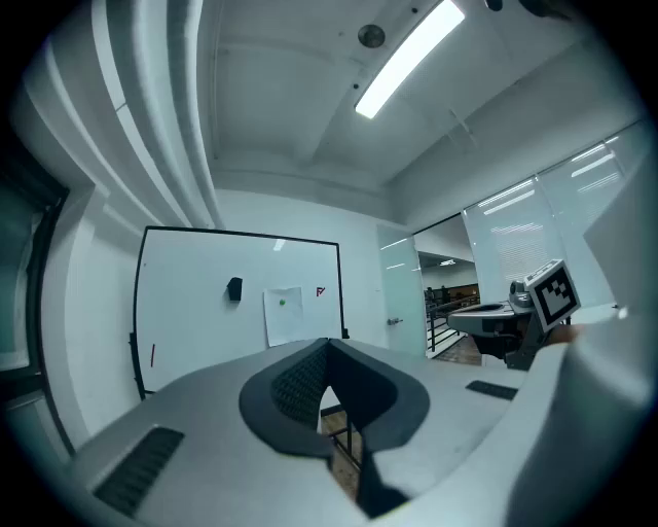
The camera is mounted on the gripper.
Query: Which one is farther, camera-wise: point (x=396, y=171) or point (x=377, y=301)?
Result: point (x=396, y=171)
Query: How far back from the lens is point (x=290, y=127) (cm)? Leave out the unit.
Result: 163
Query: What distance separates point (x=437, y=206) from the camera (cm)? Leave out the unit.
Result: 230
